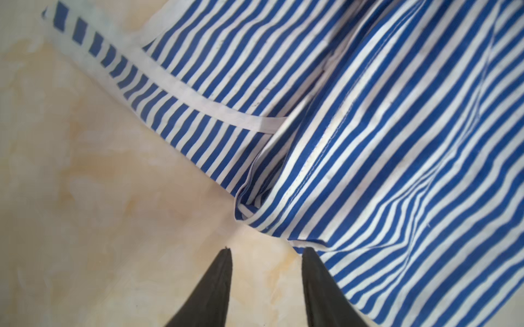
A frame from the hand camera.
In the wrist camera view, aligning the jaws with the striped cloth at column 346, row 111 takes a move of 2.0 inches right and 2.4 inches up.
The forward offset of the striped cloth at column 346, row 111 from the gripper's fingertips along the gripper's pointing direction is 1.9 inches.
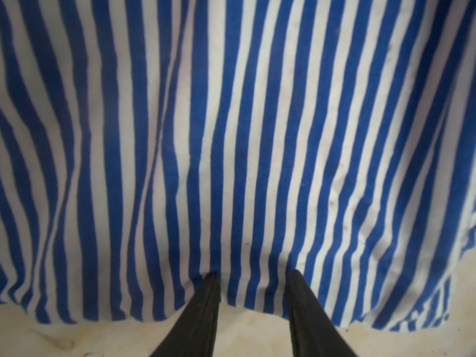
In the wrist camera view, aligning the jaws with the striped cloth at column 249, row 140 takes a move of 0.0 inches left and 2.5 inches up.
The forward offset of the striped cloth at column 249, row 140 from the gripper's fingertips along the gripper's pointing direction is 0.4 inches.
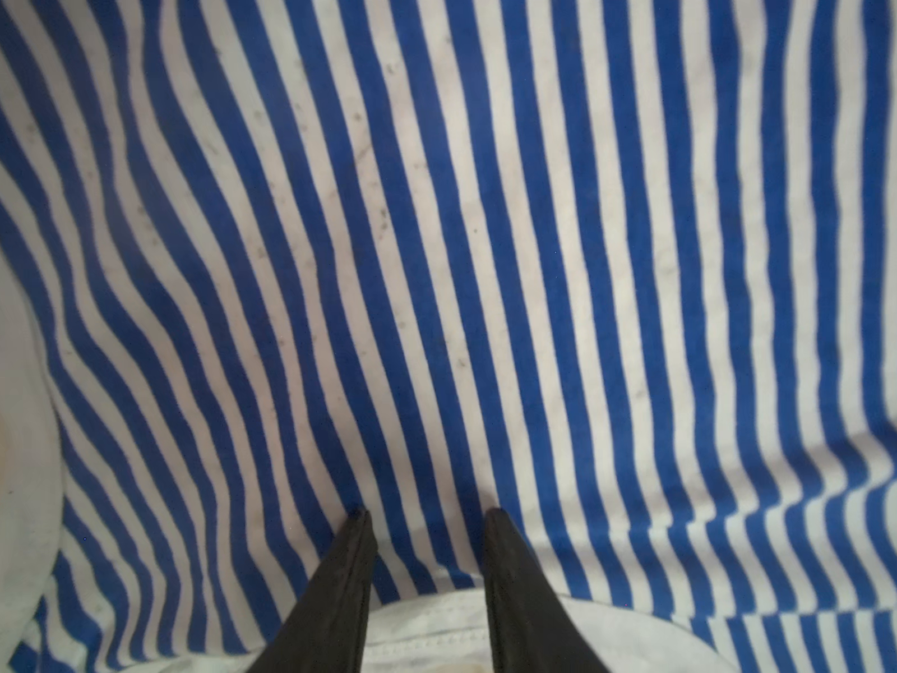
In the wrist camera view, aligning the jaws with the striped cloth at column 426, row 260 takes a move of 0.1 inches right and 2.5 inches up.
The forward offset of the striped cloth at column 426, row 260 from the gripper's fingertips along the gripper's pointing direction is 0.5 inches.
